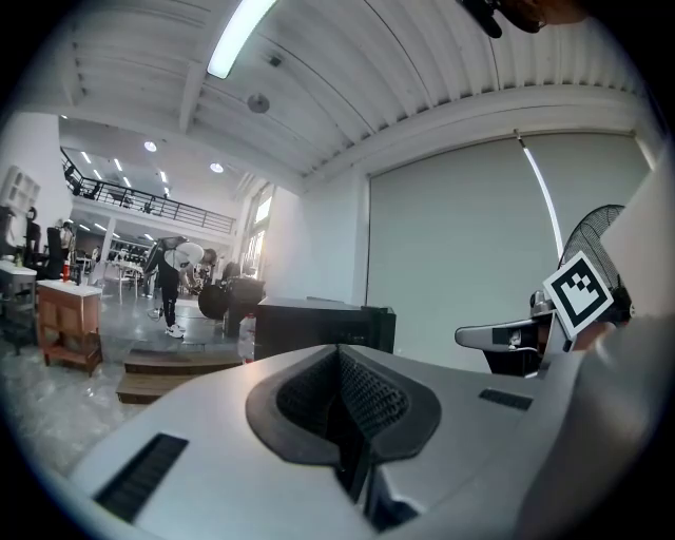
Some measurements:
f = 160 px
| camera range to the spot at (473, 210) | 1178 millimeters |
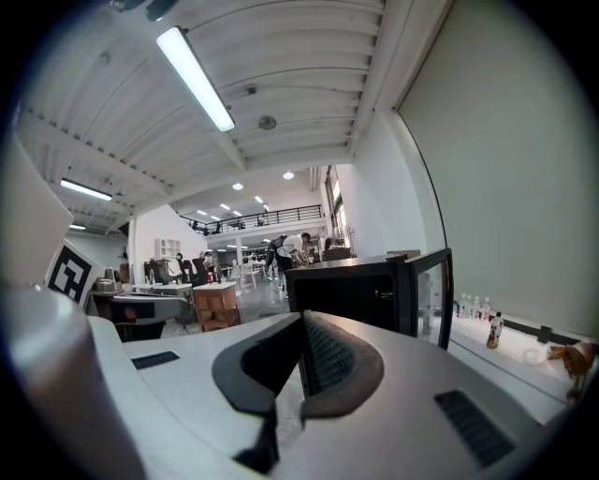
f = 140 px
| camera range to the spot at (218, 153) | 2112 millimeters |
